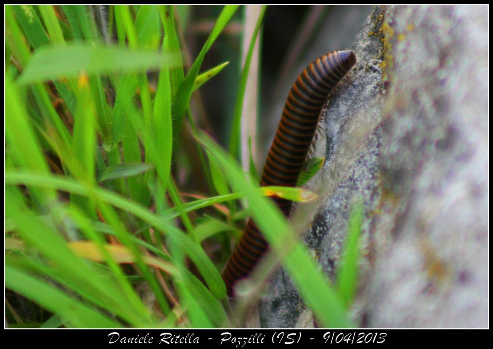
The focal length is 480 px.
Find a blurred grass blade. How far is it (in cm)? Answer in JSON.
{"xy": [89, 62], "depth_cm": 8.0}
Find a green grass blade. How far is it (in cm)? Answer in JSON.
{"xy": [286, 247], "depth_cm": 8.2}
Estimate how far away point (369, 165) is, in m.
0.11
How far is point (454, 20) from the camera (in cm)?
9.8
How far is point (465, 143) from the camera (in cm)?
8.9
